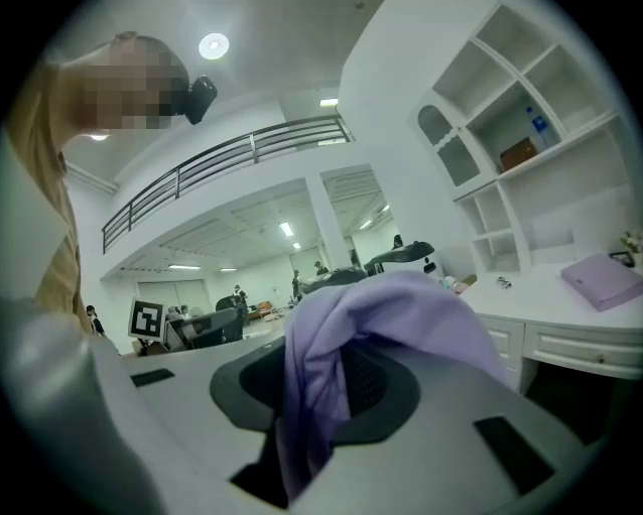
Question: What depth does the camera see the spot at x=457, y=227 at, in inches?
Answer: Approximately 40.5in.

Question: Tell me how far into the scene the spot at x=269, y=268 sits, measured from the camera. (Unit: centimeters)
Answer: The depth is 534.2cm.

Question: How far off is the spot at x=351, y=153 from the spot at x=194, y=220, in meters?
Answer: Roughly 2.606m in a straight line.

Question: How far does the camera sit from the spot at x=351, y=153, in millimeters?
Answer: Approximately 1936mm.

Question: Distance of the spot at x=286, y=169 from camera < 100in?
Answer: Yes

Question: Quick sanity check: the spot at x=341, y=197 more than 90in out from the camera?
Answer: Yes

